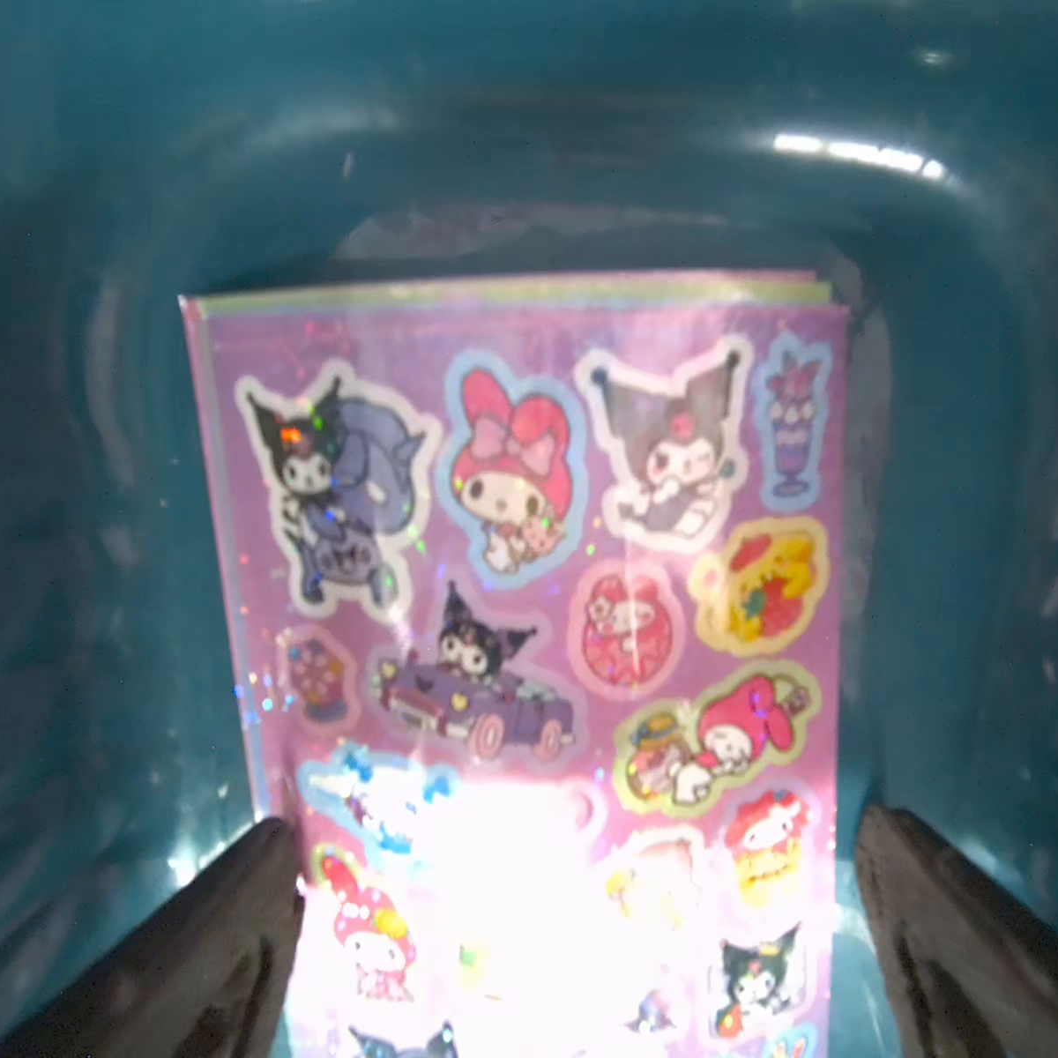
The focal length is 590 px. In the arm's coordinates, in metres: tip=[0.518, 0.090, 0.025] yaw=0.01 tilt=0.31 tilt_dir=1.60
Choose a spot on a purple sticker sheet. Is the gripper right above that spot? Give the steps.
Purple sticker sheet: at (525, 501)
Going straight down, the gripper lands at: (586, 846)
Error right in the image ≈ -0.008 m
Error up in the image ≈ 0.054 m
Image right, in the arm's axes = (cos(yaw), sin(yaw)) = (cos(0.01), sin(0.01)) = (1.000, 0.010)
Image up, in the arm's axes = (-sin(yaw), cos(yaw)) = (-0.010, 1.000)
Move = error right × image right + error up × image up = -0.008 × (1.000, 0.010) + 0.054 × (-0.010, 1.000) = (-0.009, 0.054) m
New position = tip + move = (0.518, 0.090) + (-0.009, 0.054) = (0.509, 0.144) m
Length of the move = √((-0.009)² + 0.054²) = 0.055 m
Lined up (within 0.02 m)? 0.055 ≥ 0.02, so no
